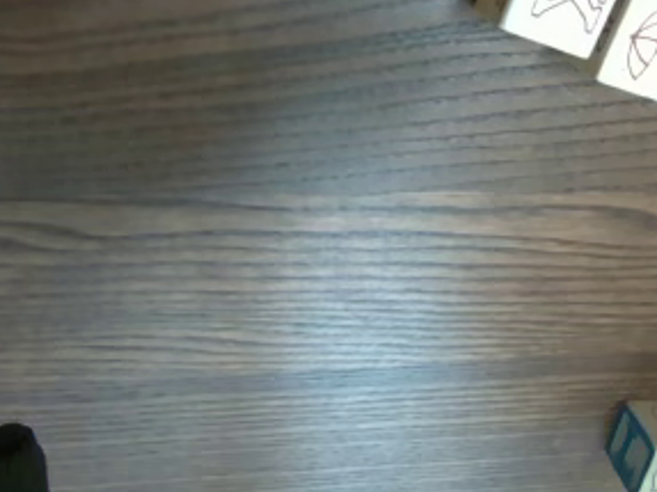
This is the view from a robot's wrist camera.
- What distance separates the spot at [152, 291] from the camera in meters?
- 0.261 metres
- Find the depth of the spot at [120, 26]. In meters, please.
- 0.218 metres
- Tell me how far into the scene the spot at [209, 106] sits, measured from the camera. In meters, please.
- 0.231 metres
